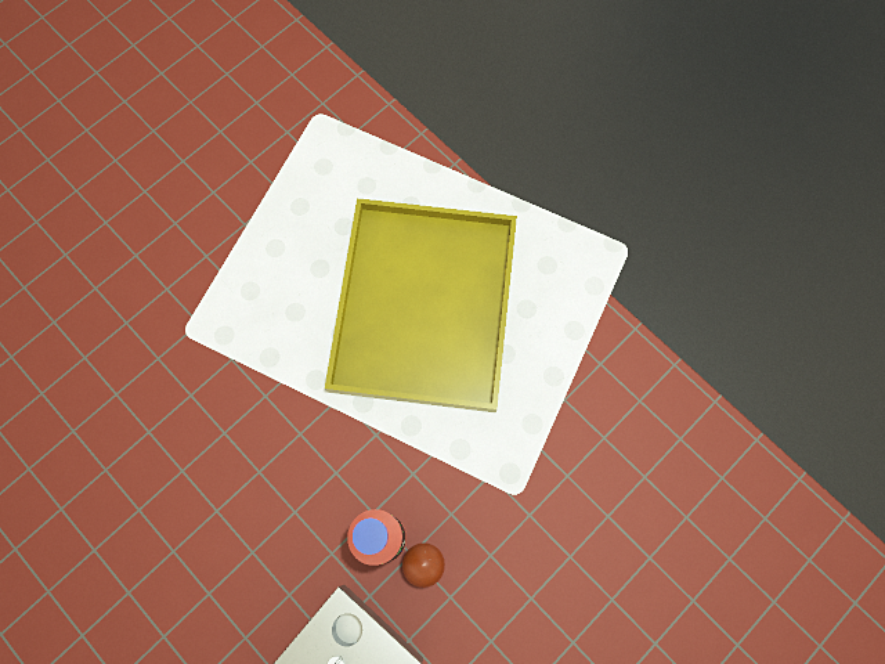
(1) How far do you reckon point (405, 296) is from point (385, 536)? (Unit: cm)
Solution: 29.8
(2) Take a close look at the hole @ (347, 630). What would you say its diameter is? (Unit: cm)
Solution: 2.9
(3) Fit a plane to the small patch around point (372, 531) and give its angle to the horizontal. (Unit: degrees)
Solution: 0
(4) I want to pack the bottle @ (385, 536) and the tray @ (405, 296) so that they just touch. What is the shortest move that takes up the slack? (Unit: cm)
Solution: 12.1
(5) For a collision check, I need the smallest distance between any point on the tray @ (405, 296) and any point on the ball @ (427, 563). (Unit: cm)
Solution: 14.5
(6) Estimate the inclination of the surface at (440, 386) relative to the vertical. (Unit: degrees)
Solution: 90
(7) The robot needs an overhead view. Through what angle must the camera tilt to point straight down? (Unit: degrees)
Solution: 16
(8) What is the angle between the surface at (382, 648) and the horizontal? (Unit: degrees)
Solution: 0
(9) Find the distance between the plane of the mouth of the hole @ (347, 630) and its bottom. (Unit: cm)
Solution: 2.8
